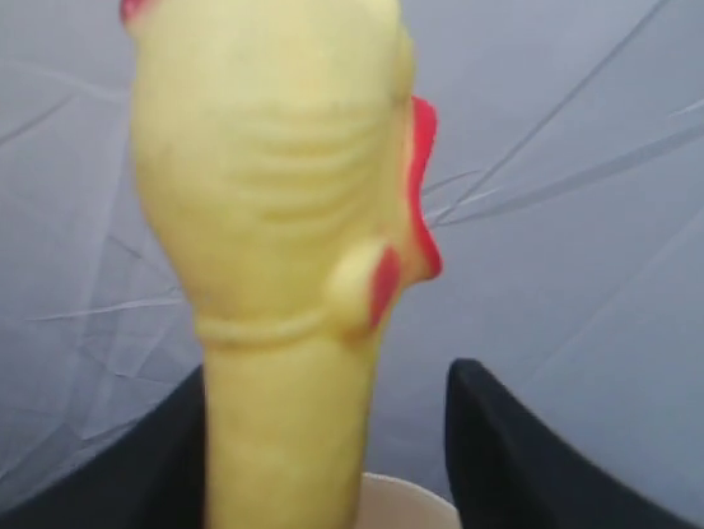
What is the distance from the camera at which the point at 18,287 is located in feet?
1.172

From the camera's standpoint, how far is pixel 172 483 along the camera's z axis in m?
0.075

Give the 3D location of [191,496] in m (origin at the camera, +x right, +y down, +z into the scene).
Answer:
(-0.018, 0.026, 0.072)

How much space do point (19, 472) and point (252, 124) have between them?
0.447 meters

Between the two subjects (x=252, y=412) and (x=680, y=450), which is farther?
(x=680, y=450)

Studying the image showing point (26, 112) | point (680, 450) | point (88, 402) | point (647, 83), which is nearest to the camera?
point (26, 112)

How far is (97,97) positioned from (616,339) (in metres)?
0.364

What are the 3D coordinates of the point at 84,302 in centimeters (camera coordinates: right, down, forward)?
(-15.7, 2.2, 36.9)

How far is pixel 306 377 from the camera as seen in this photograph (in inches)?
3.47

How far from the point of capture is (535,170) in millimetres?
353

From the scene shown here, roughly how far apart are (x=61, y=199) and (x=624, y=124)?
30.5cm

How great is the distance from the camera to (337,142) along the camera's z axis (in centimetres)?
8.1

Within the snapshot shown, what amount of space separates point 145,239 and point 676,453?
1.489 ft

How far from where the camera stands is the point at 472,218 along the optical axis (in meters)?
0.367

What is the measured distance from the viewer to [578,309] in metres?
0.422

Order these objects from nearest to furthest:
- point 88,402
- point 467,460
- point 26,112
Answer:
point 467,460 < point 26,112 < point 88,402

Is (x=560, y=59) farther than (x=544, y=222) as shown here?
No

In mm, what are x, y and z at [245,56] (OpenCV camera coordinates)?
(-13, -25, 75)

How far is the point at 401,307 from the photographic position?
399 millimetres

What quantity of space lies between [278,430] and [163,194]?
3.6 centimetres

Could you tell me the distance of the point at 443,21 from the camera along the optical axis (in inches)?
11.62

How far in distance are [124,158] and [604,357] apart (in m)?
0.344

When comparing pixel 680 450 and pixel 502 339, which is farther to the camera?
pixel 680 450
